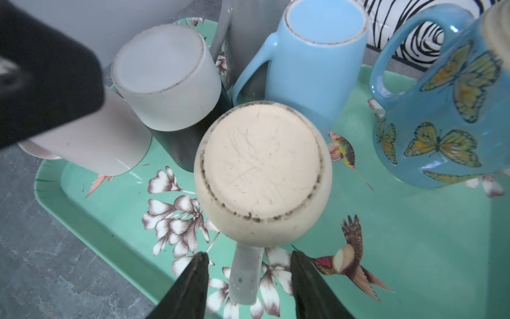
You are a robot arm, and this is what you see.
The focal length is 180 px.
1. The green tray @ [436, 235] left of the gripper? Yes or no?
no
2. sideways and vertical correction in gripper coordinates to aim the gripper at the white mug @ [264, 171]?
Shift 0.4 inches right and 1.5 inches up.
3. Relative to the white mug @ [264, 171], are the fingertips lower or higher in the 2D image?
The fingertips are lower in the 2D image.
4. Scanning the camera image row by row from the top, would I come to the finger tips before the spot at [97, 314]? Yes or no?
Yes.
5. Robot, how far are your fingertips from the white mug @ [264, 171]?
About 1.8 inches.
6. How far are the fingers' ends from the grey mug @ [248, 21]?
It's 7.0 inches.
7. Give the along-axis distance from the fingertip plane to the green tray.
Approximately 2.0 inches.
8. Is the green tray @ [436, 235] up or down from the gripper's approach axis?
The gripper should go down.
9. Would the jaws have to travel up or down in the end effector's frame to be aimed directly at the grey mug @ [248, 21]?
The gripper should go up.
